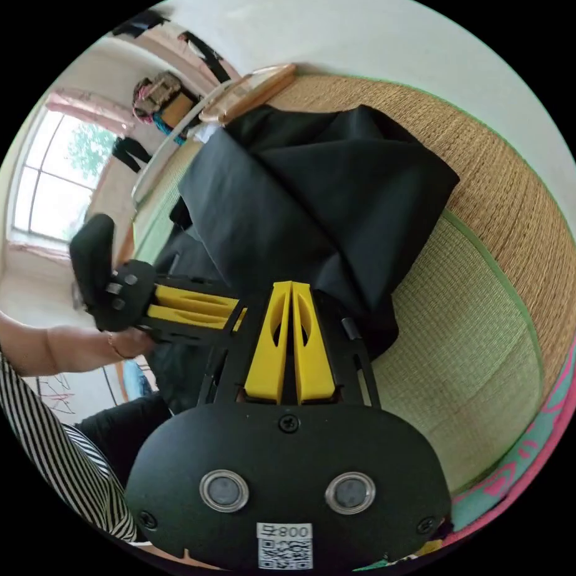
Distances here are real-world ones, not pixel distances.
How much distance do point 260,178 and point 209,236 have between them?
0.505 feet

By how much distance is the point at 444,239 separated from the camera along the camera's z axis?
18.7cm

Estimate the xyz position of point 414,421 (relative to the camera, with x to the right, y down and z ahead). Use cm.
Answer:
(18.7, 19.8, 17.4)

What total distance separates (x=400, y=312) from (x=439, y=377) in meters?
0.114

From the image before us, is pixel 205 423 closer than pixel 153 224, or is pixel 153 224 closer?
pixel 205 423

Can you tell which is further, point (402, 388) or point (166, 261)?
point (166, 261)

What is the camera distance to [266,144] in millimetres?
274

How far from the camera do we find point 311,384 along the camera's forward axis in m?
0.062

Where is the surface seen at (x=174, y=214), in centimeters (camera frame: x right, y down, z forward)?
(-35.3, -22.8, 45.5)

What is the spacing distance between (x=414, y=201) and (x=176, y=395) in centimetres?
64.2

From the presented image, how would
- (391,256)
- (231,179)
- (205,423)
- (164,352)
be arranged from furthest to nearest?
(164,352) > (231,179) > (391,256) > (205,423)

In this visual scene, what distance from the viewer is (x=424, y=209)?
0.158 metres

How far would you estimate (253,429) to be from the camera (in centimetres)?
4.3

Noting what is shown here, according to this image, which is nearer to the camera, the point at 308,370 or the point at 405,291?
the point at 308,370

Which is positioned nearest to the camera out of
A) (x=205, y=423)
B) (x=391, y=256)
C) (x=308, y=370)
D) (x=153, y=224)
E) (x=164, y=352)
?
(x=205, y=423)

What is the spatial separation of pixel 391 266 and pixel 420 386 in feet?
0.588

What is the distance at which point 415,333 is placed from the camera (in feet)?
0.650

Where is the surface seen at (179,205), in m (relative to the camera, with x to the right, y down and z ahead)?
(-0.329, -0.250, 0.442)

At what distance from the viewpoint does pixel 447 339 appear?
17.4 cm

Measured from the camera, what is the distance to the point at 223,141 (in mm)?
319

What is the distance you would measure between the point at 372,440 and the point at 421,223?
0.215 metres

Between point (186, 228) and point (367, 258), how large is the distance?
0.527 meters

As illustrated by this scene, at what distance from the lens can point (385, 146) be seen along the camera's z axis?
16.2 centimetres
